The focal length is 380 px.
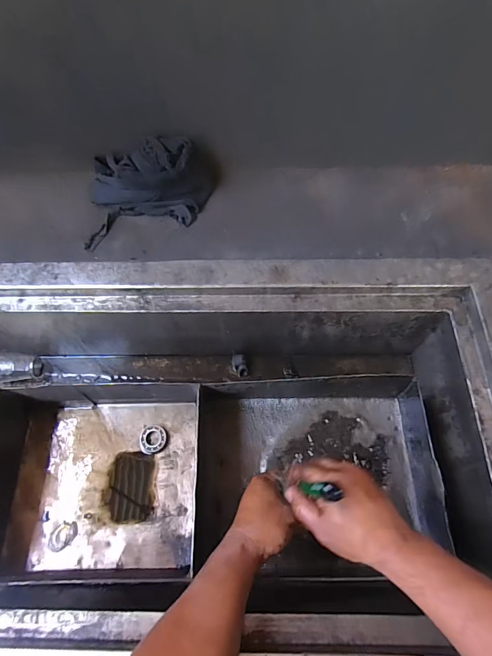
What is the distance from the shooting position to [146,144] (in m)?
0.603

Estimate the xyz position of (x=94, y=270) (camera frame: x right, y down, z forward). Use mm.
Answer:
(-239, -91, 604)

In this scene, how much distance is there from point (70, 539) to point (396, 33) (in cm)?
93.2

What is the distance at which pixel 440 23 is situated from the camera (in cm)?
54.9

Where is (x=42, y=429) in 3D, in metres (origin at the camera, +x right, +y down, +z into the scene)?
(-0.363, 0.181, 0.687)

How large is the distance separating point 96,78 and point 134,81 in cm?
5.5

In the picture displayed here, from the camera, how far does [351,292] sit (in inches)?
23.58

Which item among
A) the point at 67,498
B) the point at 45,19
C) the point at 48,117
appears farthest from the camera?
the point at 67,498

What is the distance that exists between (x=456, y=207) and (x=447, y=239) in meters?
0.068

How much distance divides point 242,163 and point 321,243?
0.204 meters

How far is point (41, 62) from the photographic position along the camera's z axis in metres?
0.521

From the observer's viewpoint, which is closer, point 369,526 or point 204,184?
point 369,526

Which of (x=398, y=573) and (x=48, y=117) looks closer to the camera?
(x=398, y=573)

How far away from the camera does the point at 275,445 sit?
2.178 ft

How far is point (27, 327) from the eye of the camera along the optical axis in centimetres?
68.3

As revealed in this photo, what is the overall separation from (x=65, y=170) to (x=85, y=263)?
7.29 inches

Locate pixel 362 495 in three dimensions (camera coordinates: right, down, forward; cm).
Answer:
(12.7, 18.2, 41.8)

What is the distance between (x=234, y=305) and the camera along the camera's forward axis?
0.600 meters

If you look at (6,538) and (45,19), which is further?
(6,538)

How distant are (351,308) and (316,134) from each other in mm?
316

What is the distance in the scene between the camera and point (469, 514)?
0.541 m

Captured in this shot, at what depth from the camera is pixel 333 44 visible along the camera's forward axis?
600 millimetres

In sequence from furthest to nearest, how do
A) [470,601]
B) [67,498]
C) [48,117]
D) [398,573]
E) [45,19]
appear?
1. [67,498]
2. [48,117]
3. [45,19]
4. [398,573]
5. [470,601]
